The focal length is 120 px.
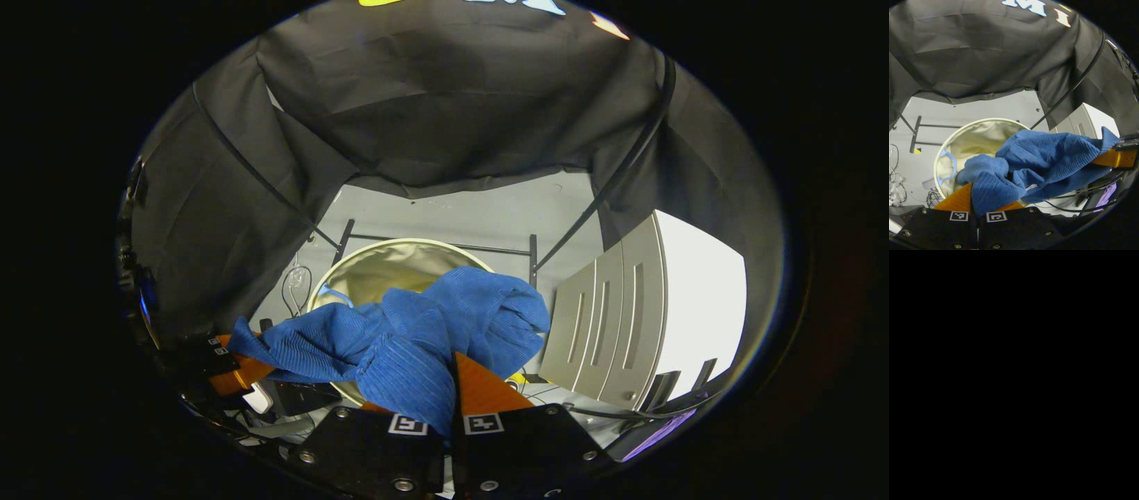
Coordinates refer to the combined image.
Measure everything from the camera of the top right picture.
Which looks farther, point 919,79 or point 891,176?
point 919,79

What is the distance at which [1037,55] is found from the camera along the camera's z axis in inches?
32.08

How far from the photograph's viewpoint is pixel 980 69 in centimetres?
74.2

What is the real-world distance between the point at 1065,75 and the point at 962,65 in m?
0.98

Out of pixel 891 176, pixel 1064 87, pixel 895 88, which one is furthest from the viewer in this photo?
pixel 1064 87

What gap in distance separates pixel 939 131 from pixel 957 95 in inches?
14.31

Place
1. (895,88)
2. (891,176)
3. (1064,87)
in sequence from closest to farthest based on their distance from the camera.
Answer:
(891,176), (895,88), (1064,87)

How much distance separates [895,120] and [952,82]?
0.61m

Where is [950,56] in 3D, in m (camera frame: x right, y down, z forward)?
(-0.386, -0.549, 0.571)

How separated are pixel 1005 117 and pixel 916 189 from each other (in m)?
0.90

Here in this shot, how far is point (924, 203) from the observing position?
0.38m

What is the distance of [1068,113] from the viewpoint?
1.20 m

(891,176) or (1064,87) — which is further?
(1064,87)

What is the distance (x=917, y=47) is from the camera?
397mm

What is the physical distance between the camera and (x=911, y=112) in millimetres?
640

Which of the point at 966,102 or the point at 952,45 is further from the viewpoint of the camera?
the point at 966,102

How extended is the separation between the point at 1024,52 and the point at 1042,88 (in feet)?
1.85

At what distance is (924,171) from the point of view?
1.644ft

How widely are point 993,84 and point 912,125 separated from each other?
0.75 metres

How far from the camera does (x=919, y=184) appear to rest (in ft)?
1.44

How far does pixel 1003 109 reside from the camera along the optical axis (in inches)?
38.19

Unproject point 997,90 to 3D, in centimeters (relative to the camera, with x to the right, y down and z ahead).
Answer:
(-13.3, -34.6, 96.8)

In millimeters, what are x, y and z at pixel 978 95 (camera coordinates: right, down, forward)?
(-290, -290, 907)
